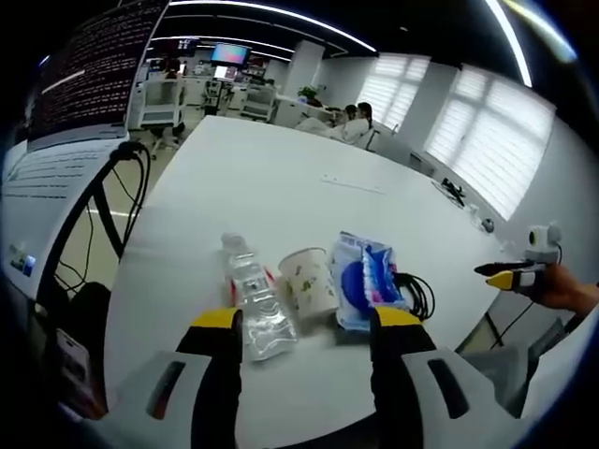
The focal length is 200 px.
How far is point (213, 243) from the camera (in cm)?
29.1
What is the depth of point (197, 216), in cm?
32.0
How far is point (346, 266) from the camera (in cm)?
34.0
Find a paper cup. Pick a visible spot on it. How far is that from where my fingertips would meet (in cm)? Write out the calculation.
Where the fingertips would meet: at (301, 299), depth ≈ 12.4 cm
Paper cup: at (304, 268), depth ≈ 24.0 cm
Forward = object depth − fingertip depth = 24.0 − 12.4 = 11.6 cm
Right of the fingertips ≈ 0.1 cm
Down from the fingertips ≈ 0.6 cm
Straight-line distance = √(forward² + right² + down²) = √(11.6² + 0.1² + 0.6²) = 11.6 cm
